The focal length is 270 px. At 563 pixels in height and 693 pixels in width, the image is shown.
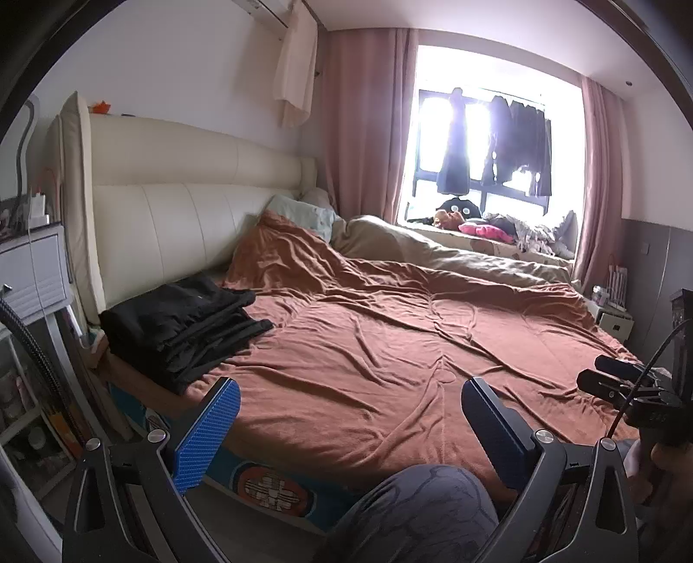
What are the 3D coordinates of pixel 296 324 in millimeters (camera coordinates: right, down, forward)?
(-141, 64, 701)

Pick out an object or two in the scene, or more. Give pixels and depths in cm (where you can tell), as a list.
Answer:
- brown blanket (390, 347): 64.2 cm
- window (476, 144)
- beige duvet (455, 260): 133.3 cm

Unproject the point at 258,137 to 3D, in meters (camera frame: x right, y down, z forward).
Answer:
(-0.546, -0.988, 1.331)

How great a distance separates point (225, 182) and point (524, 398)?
53.09 inches

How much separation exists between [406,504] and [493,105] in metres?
2.65

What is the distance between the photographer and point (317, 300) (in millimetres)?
890

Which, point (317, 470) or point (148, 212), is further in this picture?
point (148, 212)

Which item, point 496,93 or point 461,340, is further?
point 496,93

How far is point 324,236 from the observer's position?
131.7cm

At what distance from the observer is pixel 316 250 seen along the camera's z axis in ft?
3.72

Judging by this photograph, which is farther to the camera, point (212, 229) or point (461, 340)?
point (212, 229)

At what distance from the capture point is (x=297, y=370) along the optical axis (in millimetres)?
500

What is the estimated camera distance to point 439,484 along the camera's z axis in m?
0.21

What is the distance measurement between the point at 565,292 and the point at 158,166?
1822mm

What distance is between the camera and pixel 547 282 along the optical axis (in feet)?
3.75

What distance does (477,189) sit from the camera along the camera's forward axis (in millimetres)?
2166

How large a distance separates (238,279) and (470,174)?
2.20 meters

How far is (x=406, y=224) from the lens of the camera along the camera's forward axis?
6.637 ft
